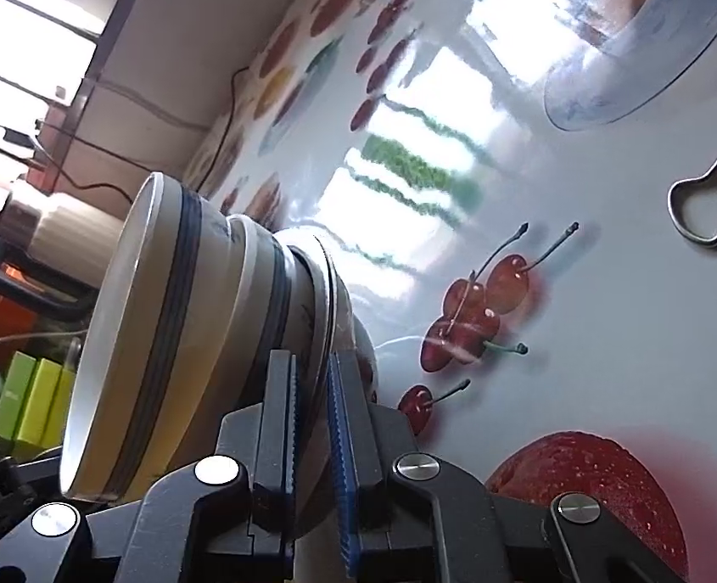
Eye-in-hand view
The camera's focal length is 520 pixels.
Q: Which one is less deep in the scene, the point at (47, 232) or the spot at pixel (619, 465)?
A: The spot at pixel (619, 465)
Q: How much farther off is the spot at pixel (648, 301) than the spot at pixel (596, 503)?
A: 1.6 in
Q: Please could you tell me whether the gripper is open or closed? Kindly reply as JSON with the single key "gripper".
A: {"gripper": "open"}
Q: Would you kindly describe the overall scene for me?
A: The view is tilted and looks across a glossy table surface printed with cherries and other fruit. A stack of pale bowls with dark bands sits on the left, behind the dark jaws in the foreground. Cables, a bright window area and some colourful items are visible towards the left edge.
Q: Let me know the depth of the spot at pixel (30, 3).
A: 23.2 in
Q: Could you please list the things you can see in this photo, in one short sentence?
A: I can see stacked pale bowls with dark bands, a fruit-patterned tabletop, a dark gripper, a curved metal object, some cables and some yellow-green items.
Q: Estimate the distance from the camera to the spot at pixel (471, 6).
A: 9.0 in
